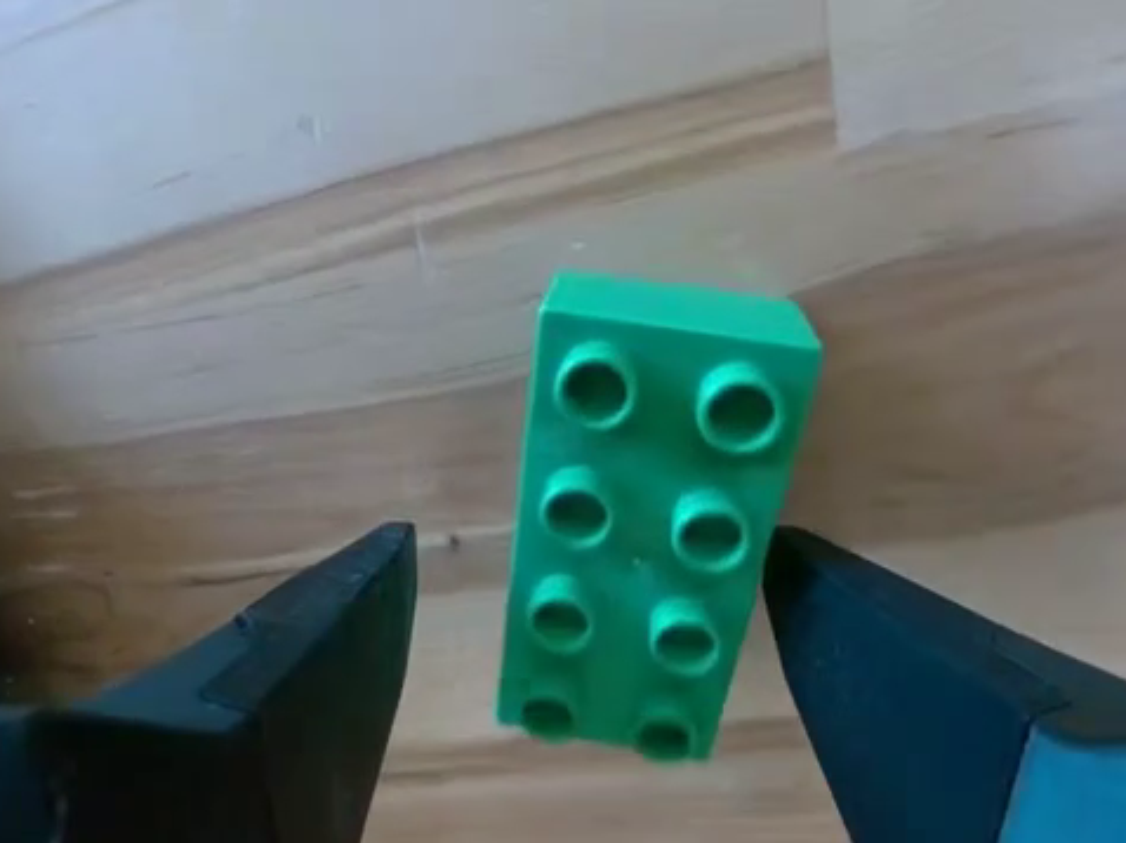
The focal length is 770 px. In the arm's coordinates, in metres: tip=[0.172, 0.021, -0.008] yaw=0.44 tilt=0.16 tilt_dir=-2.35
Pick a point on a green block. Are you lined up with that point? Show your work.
Green block: pixel (674, 380)
Spot straight below the gripper: (605, 563)
Error right in the picture: about 0.008 m
Error up in the picture: about 0.033 m
Picture right, in the arm's axes = (cos(yaw), sin(yaw)) = (cos(0.44), sin(0.44)) = (0.905, 0.426)
Picture up, in the arm's axes = (-sin(yaw), cos(yaw)) = (-0.426, 0.905)
Move = error right * picture right + error up * picture up = 0.008 * (0.905, 0.426) + 0.033 * (-0.426, 0.905) = (-0.007, 0.033) m
New position = tip + move = (0.172, 0.021) + (-0.007, 0.033) = (0.165, 0.054) m
Distance to move = sqrt((-0.007)^2 + 0.033^2) = 0.034 m
Lined up (within 0.02 m)? 0.034 >= 0.02, so no
